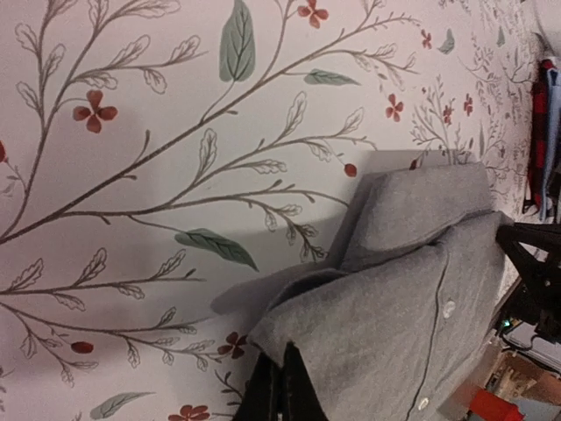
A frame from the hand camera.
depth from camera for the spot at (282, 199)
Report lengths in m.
0.112
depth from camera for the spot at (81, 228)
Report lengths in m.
0.077
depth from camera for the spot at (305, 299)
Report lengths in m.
0.101
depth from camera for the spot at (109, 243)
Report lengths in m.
0.083
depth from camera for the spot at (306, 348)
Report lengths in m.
0.102
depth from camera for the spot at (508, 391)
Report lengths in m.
0.893
